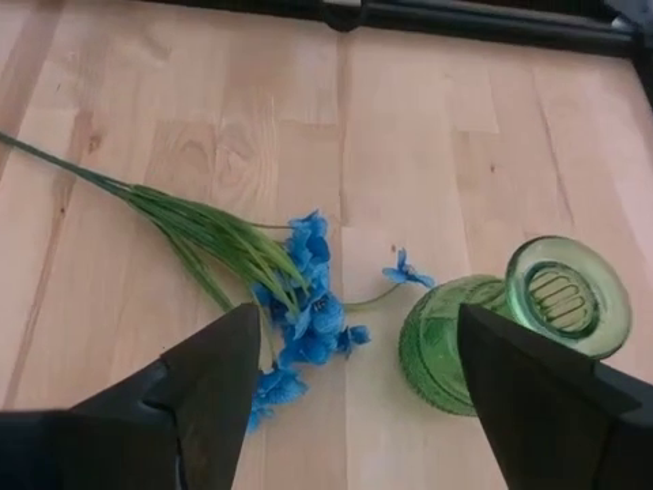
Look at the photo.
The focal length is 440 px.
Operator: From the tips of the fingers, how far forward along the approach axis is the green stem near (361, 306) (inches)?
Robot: Ignoring sideways offset, the green stem near (361, 306) is ahead of the fingertips along the approach axis by 6.5 in.
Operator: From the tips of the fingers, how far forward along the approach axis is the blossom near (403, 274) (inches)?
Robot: Ignoring sideways offset, the blossom near (403, 274) is ahead of the fingertips along the approach axis by 6.6 in.
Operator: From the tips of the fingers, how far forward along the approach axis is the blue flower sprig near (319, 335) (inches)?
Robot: Ignoring sideways offset, the blue flower sprig near (319, 335) is ahead of the fingertips along the approach axis by 3.8 in.
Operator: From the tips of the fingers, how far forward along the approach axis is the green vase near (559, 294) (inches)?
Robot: Ignoring sideways offset, the green vase near (559, 294) is ahead of the fingertips along the approach axis by 2.2 in.
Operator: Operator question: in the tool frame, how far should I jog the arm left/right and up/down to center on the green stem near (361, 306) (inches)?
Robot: To center the green stem near (361, 306) on the tool axis, the gripper moves 0.7 in right and 3.3 in down.
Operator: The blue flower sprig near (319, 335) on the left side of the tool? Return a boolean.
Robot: true
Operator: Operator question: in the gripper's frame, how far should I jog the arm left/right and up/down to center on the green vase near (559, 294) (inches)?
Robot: To line the gripper up with the green vase near (559, 294) in its own frame, it should move 3.2 in right and 0.8 in down.
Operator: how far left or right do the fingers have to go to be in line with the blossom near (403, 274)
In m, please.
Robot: To line the gripper up with the blossom near (403, 274), it needs to move 0.044 m right.
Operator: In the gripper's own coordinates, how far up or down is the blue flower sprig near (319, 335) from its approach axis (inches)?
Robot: The TCP, moving up or down in the gripper's own frame to center on the blue flower sprig near (319, 335), needs to go 2.5 in down.
